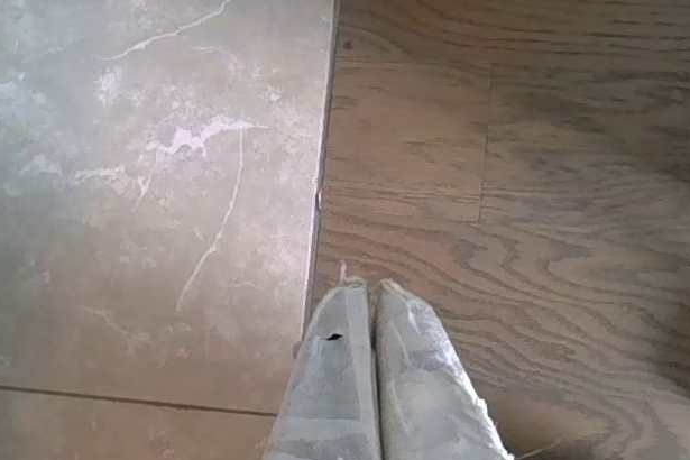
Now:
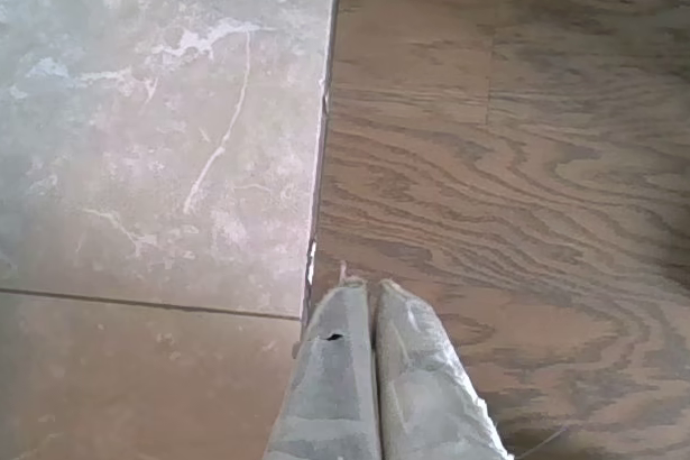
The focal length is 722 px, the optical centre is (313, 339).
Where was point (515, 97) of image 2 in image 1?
[508, 194]
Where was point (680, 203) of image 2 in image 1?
[672, 301]
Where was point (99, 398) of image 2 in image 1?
out of view
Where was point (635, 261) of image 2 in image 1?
[627, 359]
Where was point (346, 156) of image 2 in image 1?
[338, 254]
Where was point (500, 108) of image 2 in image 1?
[493, 205]
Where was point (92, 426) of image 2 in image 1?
out of view
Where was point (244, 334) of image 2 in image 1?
[236, 432]
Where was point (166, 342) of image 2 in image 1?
[159, 440]
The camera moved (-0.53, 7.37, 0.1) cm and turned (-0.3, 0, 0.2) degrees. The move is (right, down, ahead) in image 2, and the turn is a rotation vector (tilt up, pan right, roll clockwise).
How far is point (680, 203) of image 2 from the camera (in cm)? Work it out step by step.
Match in image 1: (672, 301)
Lens distortion: small
Corrected for the turn = (672, 301) rotated by (0.3, 0, -0.2) degrees = (672, 296)
Shift in y = 296 - 203 = 93 px
Pixels from centre = 296 - 339 = -43 px
Depth = (focal length * move down - pixels from centre * move ahead) / shift = (722 * 7.37 - (-43) * 0.1) / 93 = (5321.14 - (-4.3)) / 93 = 5325.44 / 93 = 57.3 cm
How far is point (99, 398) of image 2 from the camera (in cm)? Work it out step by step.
Match in image 1: out of view, so can't triangulate
Estimated depth ≈ 55.4 cm
